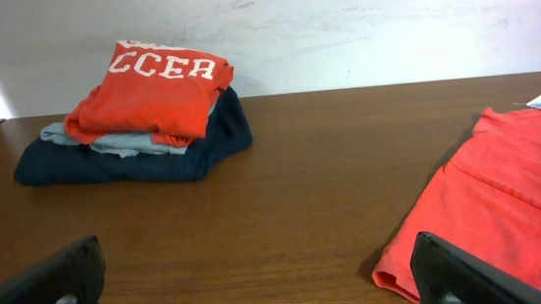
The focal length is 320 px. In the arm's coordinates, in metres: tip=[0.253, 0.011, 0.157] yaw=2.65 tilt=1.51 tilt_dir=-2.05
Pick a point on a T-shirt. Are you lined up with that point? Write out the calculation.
T-shirt: at (496, 202)
Where the gripper would land if lowered vertically: below the picture
Error right in the picture ≈ 0.228 m
Error up in the picture ≈ 0.186 m
Picture right, in the arm's axes = (cos(yaw), sin(yaw)) = (cos(2.65), sin(2.65)) = (-0.882, 0.472)
Picture up, in the arm's axes = (-sin(yaw), cos(yaw)) = (-0.472, -0.882)
Move = error right · picture right + error up · picture up = 0.228 · (-0.882, 0.472) + 0.186 · (-0.472, -0.882) = (-0.289, -0.056) m
Goal = tip + move = (0.253, 0.011) + (-0.289, -0.056) = (-0.036, -0.045) m
Length of the move = √((-0.289)² + (-0.056)²) = 0.294 m
Lined up (within 0.02 m)? 0.294 ≥ 0.02, so no
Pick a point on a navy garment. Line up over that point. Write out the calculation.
Navy garment: at (55, 163)
Where the gripper would land if lowered vertically: below the picture
Error right in the picture ≈ -0.281 m
Error up in the picture ≈ 0.271 m
Picture right, in the arm's axes = (cos(yaw), sin(yaw)) = (cos(2.65), sin(2.65)) = (-0.882, 0.472)
Picture up, in the arm's axes = (-sin(yaw), cos(yaw)) = (-0.472, -0.882)
Move = error right · picture right + error up · picture up = -0.281 · (-0.882, 0.472) + 0.271 · (-0.472, -0.882) = (0.120, -0.372) m
Goal = tip + move = (0.253, 0.011) + (0.120, -0.372) = (0.373, -0.361) m
Length of the move = √(0.120² + (-0.372)²) = 0.391 m
Lined up before moving (within 0.02 m)? 0.391 ≥ 0.02, so no
